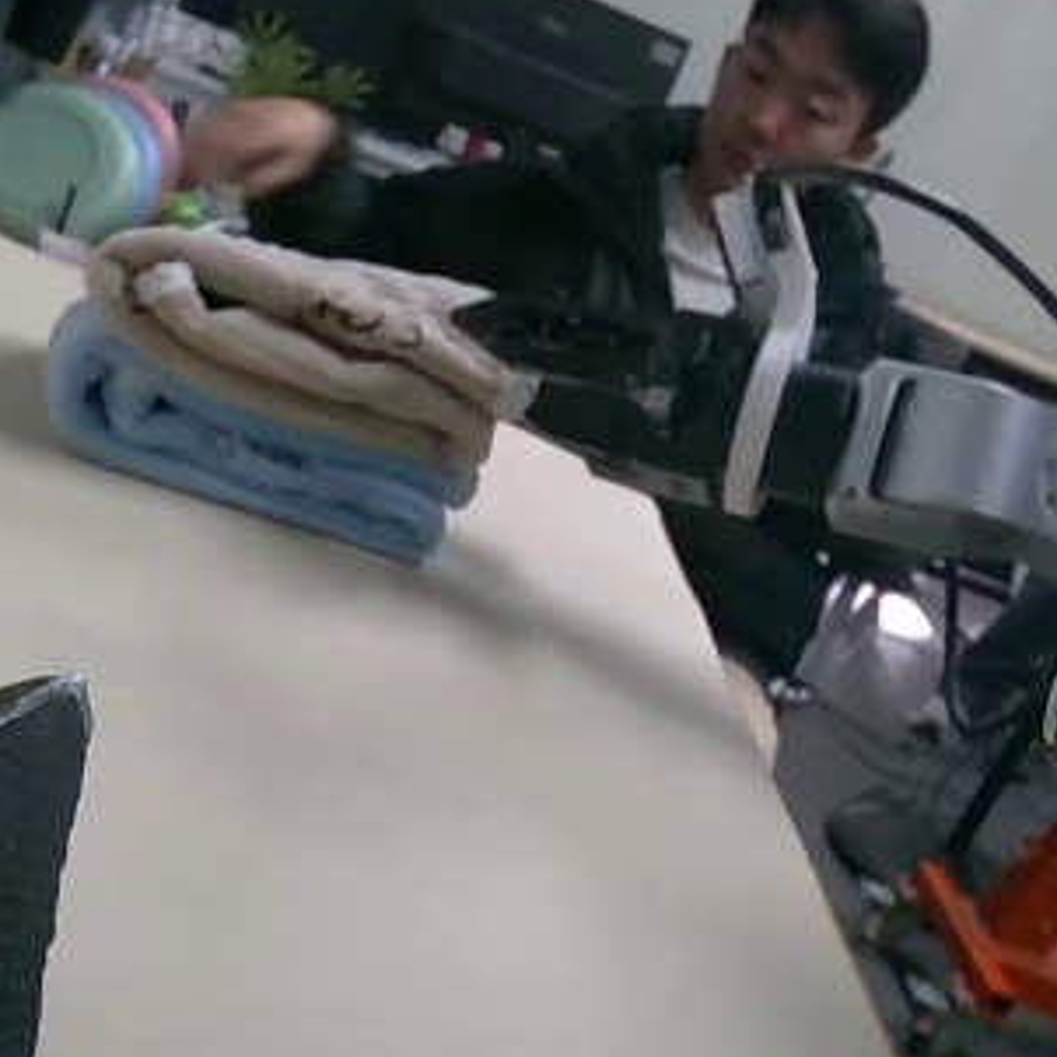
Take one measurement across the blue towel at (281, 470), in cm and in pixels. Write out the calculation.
Physical size ~ 15.0 cm
Opposite edges: (51, 364), (439, 543)
Apparent size = sqrt((439 - 51)**2 + (543 - 364)**2) = 427 px
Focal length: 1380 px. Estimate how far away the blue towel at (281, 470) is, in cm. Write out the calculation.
Distance from the camera = focal length * physical size / apparent size = 1380 * 15.0 / 427 = 48.5 cm
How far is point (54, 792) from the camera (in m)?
0.10
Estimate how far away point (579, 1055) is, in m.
0.28
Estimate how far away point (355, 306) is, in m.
0.48
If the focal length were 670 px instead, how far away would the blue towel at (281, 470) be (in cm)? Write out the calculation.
Distance from the camera = focal length * physical size / apparent size = 670 * 15.0 / 427 = 23.5 cm
